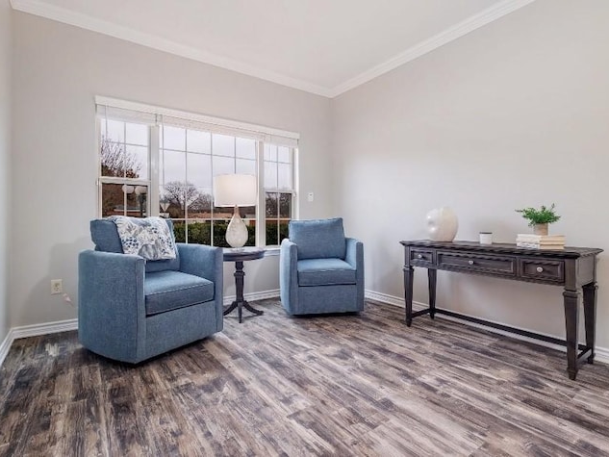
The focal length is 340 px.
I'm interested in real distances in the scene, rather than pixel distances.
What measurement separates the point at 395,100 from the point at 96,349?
3433mm

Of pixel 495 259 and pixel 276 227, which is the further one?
pixel 276 227

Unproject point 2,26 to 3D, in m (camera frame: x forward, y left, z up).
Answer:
(2.25, 2.02, 1.35)

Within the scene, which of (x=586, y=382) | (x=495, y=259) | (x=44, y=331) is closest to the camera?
(x=586, y=382)

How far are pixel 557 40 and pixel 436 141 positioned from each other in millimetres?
1088

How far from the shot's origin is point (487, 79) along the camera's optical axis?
2.76 meters

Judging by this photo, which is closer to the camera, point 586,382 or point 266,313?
point 586,382

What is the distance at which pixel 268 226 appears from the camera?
13.0ft

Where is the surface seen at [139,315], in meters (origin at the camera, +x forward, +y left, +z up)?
(2.07, 1.01, -0.53)

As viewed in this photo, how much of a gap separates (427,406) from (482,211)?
178 centimetres

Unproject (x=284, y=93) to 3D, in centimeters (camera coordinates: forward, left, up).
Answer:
(398, 24, 160)

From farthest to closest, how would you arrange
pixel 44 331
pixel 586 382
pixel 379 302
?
pixel 379 302, pixel 44 331, pixel 586 382

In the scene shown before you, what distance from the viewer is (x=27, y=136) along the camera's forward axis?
2599mm

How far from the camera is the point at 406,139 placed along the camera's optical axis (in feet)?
11.3

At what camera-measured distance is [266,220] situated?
394 cm

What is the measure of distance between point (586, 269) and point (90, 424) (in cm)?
280

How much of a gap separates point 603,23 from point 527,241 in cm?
148

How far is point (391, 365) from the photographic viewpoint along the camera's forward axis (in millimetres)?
2118

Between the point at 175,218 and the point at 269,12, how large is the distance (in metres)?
2.04

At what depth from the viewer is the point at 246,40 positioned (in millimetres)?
3134

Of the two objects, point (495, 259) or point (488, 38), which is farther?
point (488, 38)

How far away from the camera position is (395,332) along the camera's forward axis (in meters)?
2.73

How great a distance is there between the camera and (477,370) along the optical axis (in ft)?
6.71
